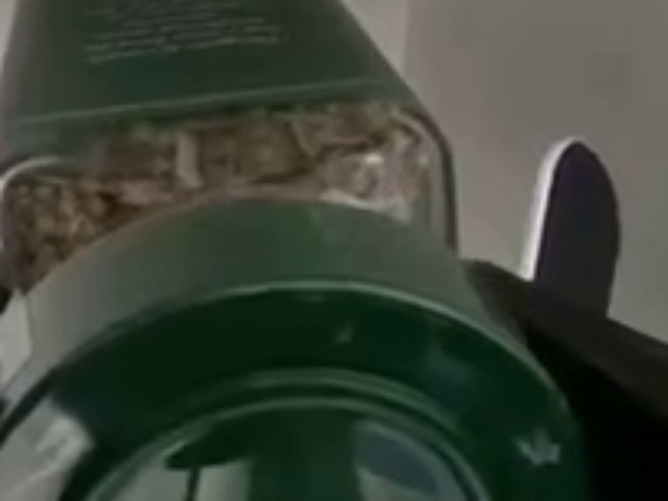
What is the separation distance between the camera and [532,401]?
0.07 meters

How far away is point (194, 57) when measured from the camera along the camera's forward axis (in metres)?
0.10

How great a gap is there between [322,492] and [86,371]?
0.69 inches

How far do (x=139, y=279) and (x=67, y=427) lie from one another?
0.01m

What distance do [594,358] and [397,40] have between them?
0.10 metres

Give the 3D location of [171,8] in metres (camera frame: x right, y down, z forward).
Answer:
(-0.018, -0.026, 0.114)

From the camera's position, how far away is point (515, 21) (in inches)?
6.99

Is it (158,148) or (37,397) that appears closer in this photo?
(37,397)

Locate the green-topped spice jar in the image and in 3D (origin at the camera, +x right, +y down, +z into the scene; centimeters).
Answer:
(230, 414), at (-0.7, 1.0, 6.9)

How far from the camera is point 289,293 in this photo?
0.07m

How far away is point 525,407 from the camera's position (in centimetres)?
7.4

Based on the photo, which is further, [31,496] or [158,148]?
[158,148]

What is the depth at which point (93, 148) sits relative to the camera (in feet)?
0.29

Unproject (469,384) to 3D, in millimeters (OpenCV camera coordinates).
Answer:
(8, 8, 72)

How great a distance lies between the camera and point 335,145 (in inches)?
3.61

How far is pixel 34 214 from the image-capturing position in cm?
8.6

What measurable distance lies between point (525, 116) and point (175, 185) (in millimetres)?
108
